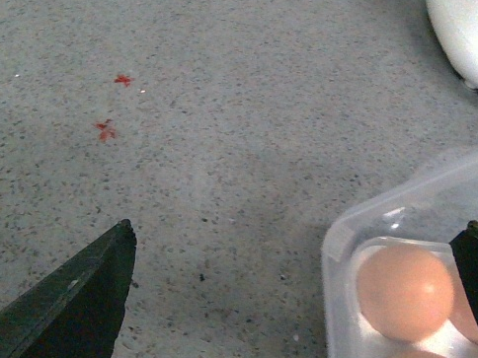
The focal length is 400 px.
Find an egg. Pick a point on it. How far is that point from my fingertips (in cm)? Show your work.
Where the fingertips would meet: at (294, 236), depth ≈ 10.2 cm
Egg: at (404, 282), depth ≈ 16.3 cm
Ahead = object depth - fingertip depth = 16.3 - 10.2 = 6.1 cm
Right of the fingertips ≈ 5.1 cm
Down from the fingertips ≈ 3.2 cm
Total distance = sqrt(ahead^2 + right^2 + down^2) = sqrt(6.1^2 + 5.1^2 + 3.2^2) = 8.6 cm
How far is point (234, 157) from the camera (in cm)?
25.5
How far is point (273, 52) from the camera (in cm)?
33.2
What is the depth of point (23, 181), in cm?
21.3
